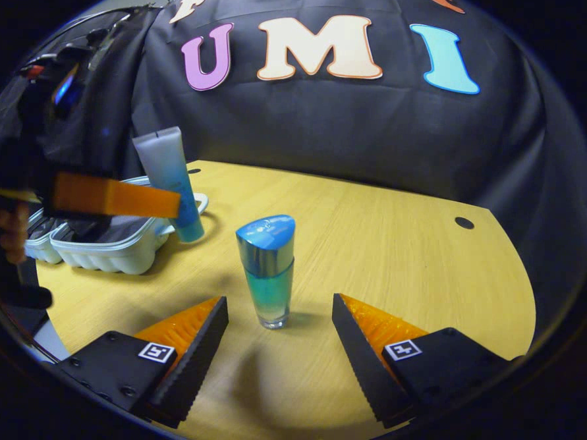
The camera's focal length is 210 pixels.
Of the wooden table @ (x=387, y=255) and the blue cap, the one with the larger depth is the wooden table.
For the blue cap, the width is 3.9 cm.
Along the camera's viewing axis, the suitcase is 21.2 cm out.
